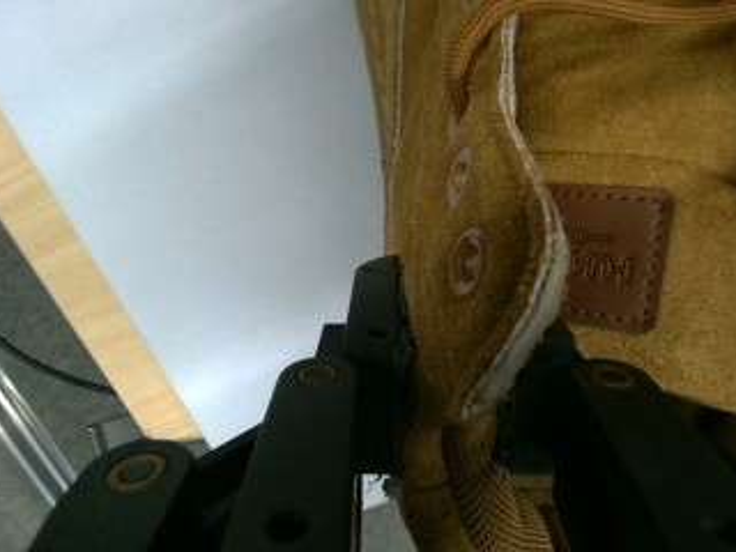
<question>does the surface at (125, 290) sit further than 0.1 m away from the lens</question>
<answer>yes</answer>
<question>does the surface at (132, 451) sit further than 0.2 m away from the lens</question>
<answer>no</answer>
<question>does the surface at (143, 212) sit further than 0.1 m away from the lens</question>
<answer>yes</answer>
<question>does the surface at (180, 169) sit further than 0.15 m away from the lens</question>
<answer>yes</answer>
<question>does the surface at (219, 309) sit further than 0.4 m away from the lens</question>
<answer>no</answer>
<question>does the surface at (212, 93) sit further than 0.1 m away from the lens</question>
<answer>yes</answer>
